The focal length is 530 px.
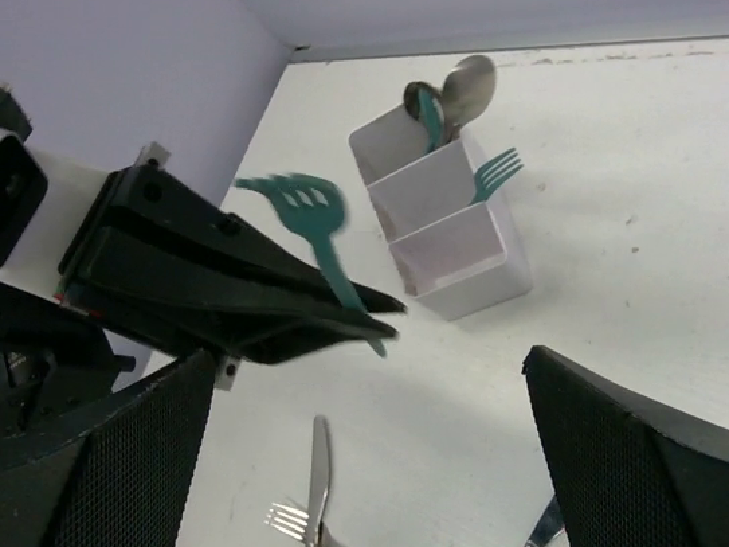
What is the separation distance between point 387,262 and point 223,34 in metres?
0.467

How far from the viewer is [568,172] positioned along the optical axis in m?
0.491

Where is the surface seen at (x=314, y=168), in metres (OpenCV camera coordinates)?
(-0.065, -0.138, 0.700)

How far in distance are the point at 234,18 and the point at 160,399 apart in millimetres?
811

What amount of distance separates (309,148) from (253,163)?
11.0 cm

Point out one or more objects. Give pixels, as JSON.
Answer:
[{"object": "white three-compartment organiser", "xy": [466, 269]}]

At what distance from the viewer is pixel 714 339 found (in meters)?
0.375

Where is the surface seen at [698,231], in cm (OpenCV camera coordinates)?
(26.4, -3.3, 40.9)

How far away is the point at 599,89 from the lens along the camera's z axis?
0.504 m

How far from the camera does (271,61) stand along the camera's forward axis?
2.823 ft

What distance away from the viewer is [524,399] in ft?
1.434

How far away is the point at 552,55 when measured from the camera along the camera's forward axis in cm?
55.0

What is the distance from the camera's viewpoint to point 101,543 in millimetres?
87

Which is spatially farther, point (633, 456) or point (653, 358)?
point (653, 358)

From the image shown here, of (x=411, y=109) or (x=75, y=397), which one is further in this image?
(x=411, y=109)

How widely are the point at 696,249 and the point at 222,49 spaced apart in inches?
26.96

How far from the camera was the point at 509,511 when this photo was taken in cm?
41.1
